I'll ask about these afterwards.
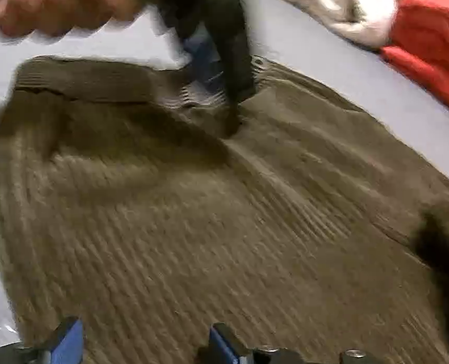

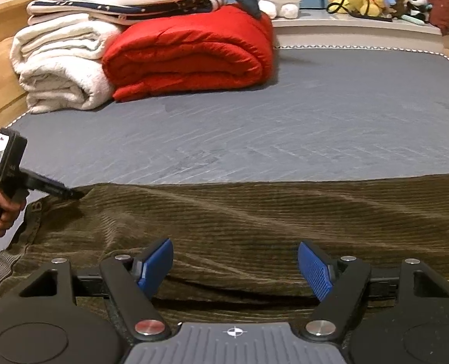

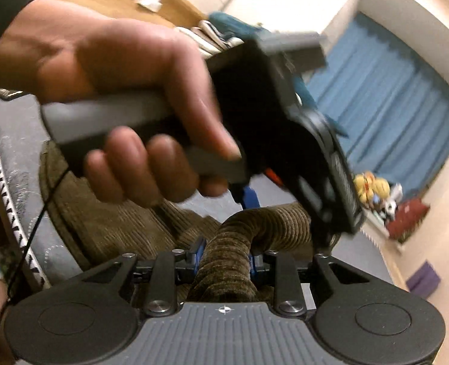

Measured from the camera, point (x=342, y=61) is 1.69 m away.
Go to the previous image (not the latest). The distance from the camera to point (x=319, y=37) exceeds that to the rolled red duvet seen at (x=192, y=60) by 0.33 m.
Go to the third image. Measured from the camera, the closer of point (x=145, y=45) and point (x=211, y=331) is point (x=211, y=331).
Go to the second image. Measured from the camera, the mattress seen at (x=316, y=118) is 0.66 m away.
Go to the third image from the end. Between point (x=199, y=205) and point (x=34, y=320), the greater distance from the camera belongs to point (x=199, y=205).
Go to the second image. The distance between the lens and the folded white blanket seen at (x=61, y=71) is 0.94 m.
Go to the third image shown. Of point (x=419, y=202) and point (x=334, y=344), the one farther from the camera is point (x=419, y=202).
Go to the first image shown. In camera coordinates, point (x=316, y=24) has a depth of 0.99 m.
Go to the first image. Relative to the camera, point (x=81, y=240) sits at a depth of 0.19 m.
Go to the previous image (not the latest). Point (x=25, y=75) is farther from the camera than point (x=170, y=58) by 0.16 m.
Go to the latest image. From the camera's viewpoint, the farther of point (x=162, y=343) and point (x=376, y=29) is point (x=376, y=29).
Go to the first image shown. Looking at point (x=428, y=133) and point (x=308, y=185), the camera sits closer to point (x=308, y=185).
